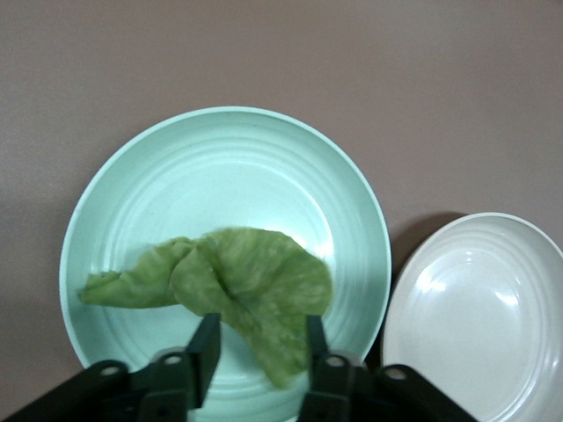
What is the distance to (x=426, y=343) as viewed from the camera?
0.27m

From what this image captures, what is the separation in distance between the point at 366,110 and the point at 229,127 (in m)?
0.12

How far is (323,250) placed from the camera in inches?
9.63

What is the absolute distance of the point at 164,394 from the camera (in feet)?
0.32

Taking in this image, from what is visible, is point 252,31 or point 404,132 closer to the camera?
point 252,31

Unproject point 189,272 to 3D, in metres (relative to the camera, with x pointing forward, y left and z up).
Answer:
(0.200, 0.056, -0.034)

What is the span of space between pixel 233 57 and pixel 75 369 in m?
0.22

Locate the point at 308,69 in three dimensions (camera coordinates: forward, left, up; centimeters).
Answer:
(25.4, -1.8, 10.8)

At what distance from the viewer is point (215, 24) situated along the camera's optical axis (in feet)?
0.77

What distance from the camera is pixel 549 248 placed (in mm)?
294

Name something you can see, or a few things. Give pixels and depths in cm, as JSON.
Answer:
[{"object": "mint plate", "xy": [131, 185], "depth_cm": 20.3}]

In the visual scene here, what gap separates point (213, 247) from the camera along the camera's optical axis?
211 mm

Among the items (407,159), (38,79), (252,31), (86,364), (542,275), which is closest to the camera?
(86,364)

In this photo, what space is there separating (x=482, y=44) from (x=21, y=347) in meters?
0.42

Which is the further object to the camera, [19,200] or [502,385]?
[502,385]

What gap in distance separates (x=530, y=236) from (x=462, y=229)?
0.07 meters

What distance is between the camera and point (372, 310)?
0.782ft

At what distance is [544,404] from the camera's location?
0.30m
